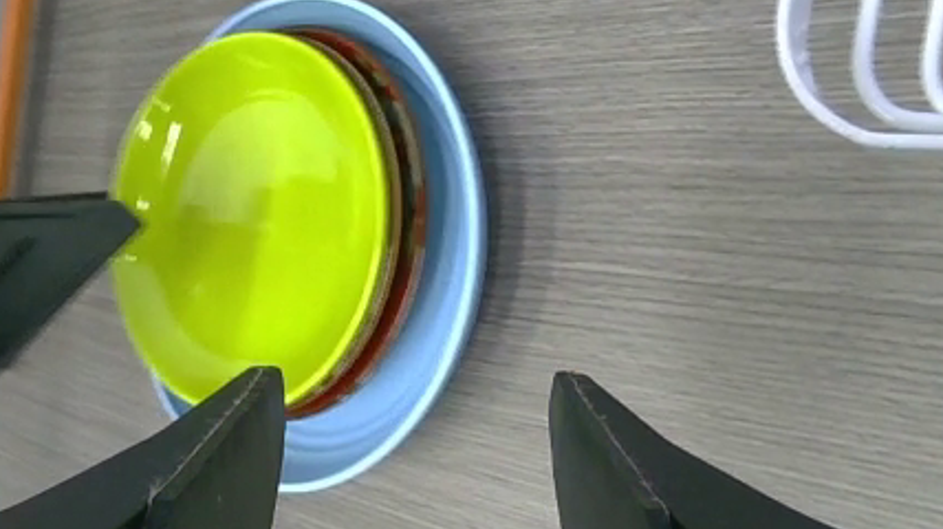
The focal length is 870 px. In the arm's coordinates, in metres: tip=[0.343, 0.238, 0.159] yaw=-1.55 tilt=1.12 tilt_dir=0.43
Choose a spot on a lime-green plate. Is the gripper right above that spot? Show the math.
Lime-green plate: pixel (252, 168)
Where the gripper would land: (719, 382)
Offset right in the image ≈ -0.186 m
Offset up in the image ≈ 0.087 m
Image right, in the arm's axes = (cos(yaw), sin(yaw)) = (cos(-1.55), sin(-1.55)) = (0.021, -1.000)
Image up, in the arm's axes = (-sin(yaw), cos(yaw)) = (1.000, 0.021)
Move = offset right * image right + offset up * image up = -0.186 * (0.021, -1.000) + 0.087 * (1.000, 0.021) = (0.083, 0.188) m
New position = tip + move = (0.343, 0.238) + (0.083, 0.188) = (0.426, 0.426) m
Length of the move = sqrt(0.083^2 + 0.188^2) = 0.206 m
Lined up (within 0.02 m)? 0.206 >= 0.02, so no
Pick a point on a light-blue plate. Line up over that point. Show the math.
Light-blue plate: pixel (333, 444)
Where the gripper would land: (719, 382)
Offset right in the image ≈ -0.145 m
Offset up in the image ≈ -0.025 m
Image right, in the arm's axes = (cos(yaw), sin(yaw)) = (cos(-1.55), sin(-1.55)) = (0.021, -1.000)
Image up, in the arm's axes = (-sin(yaw), cos(yaw)) = (1.000, 0.021)
Move = offset right * image right + offset up * image up = -0.145 * (0.021, -1.000) + (-0.025) * (1.000, 0.021) = (-0.028, 0.144) m
New position = tip + move = (0.343, 0.238) + (-0.028, 0.144) = (0.315, 0.382) m
Length of the move = sqrt((-0.028)^2 + 0.144^2) = 0.147 m
Lined up before the move (within 0.02 m)? 0.147 >= 0.02, so no
